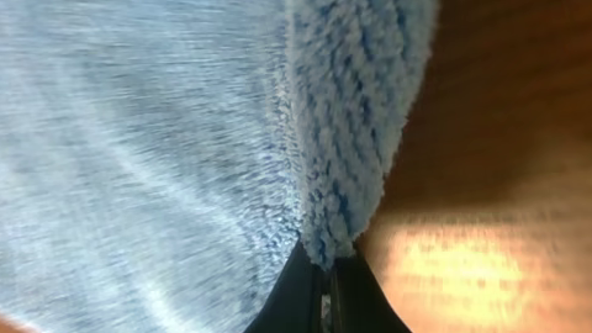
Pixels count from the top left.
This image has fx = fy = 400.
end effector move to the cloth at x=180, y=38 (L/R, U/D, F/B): left by 3.7 cm, up by 4.6 cm, forward by 3.2 cm
